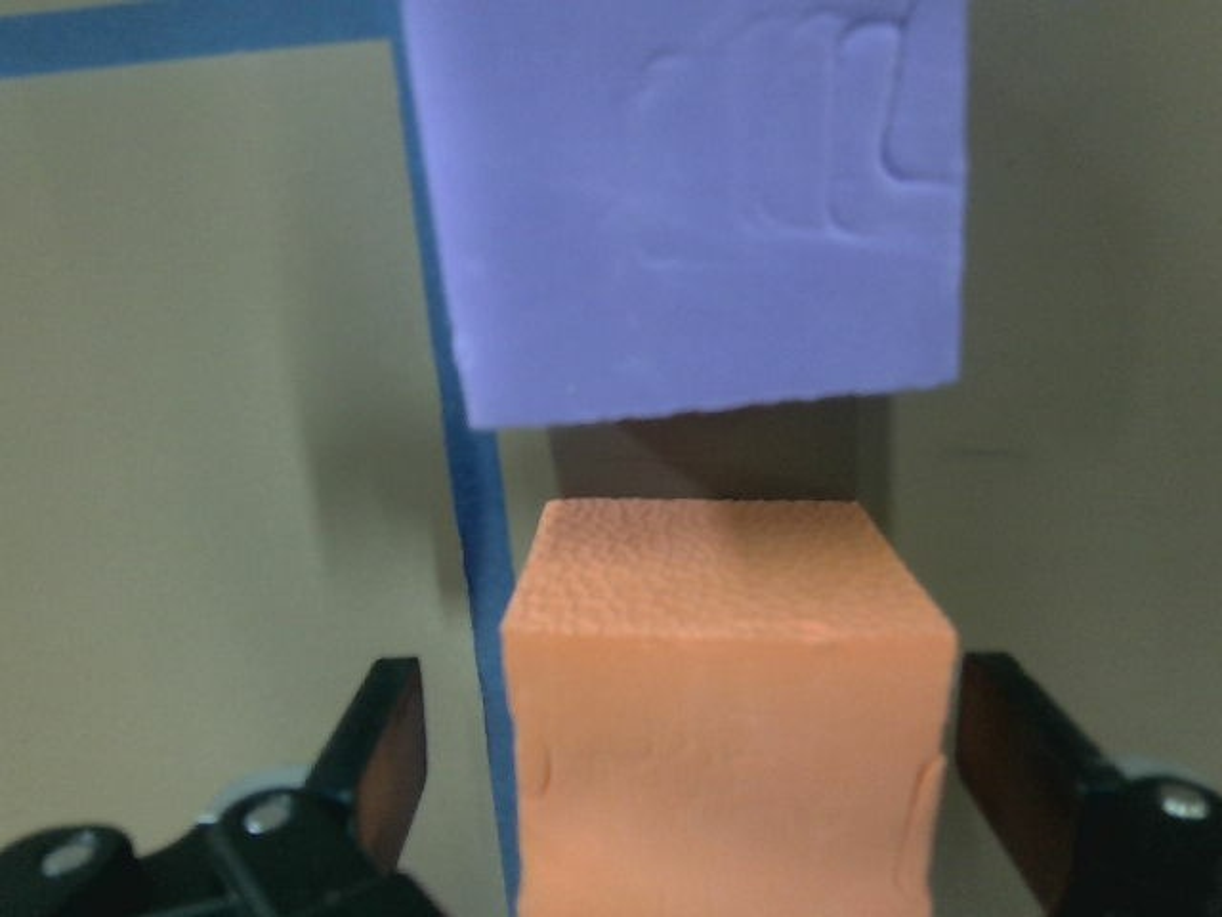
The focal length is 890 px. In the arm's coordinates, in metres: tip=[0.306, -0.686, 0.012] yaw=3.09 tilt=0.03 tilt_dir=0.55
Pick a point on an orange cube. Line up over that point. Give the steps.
Orange cube: pixel (726, 709)
Going straight down, the gripper lands at: (690, 672)
Offset right in the image: about 0.004 m
Offset up in the image: about 0.014 m (measured parallel to the ground, though from here the point appears below the landing spot)
Image right, in the arm's axes = (cos(yaw), sin(yaw)) = (cos(3.09), sin(3.09)) = (-0.999, 0.052)
Image up, in the arm's axes = (-sin(yaw), cos(yaw)) = (-0.052, -0.999)
Move = offset right * image right + offset up * image up = 0.004 * (-0.999, 0.052) + 0.014 * (-0.052, -0.999) = (-0.005, -0.014) m
Goal = tip + move = (0.306, -0.686) + (-0.005, -0.014) = (0.301, -0.700) m
Length of the move = sqrt((-0.005)^2 + (-0.014)^2) = 0.015 m
Already lined up (within 0.02 m)? 0.015 < 0.02, so yes
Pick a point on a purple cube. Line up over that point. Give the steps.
Purple cube: pixel (688, 213)
Going straight down, the gripper lands at: (690, 672)
Offset right in the image: about -0.001 m
Offset up in the image: about 0.077 m
Image right, in the arm's axes = (cos(yaw), sin(yaw)) = (cos(3.09), sin(3.09)) = (-0.999, 0.052)
Image up, in the arm's axes = (-sin(yaw), cos(yaw)) = (-0.052, -0.999)
Move = offset right * image right + offset up * image up = -0.001 * (-0.999, 0.052) + 0.077 * (-0.052, -0.999) = (-0.003, -0.077) m
Goal = tip + move = (0.306, -0.686) + (-0.003, -0.077) = (0.303, -0.763) m
Length of the move = sqrt((-0.003)^2 + (-0.077)^2) = 0.077 m
Already lined up (within 0.02 m)? 0.077 >= 0.02, so no
